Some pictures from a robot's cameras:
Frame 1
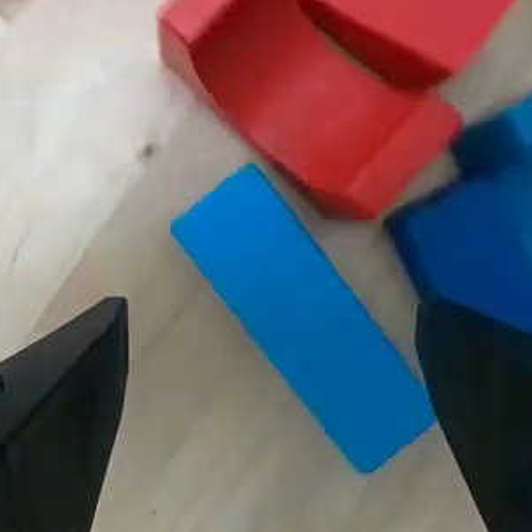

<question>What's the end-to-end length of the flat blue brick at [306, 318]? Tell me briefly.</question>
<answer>Looks like 3 inches.</answer>
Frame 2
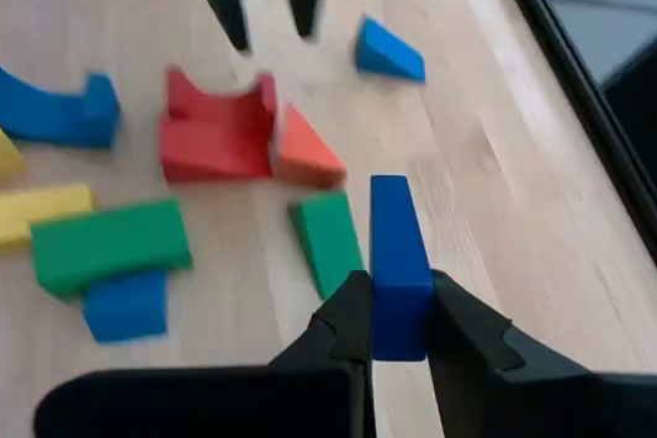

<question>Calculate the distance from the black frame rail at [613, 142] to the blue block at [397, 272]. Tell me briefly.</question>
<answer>approx 13 inches</answer>
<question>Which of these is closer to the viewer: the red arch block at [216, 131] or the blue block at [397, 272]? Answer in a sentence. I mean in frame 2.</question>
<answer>That would be the blue block.</answer>
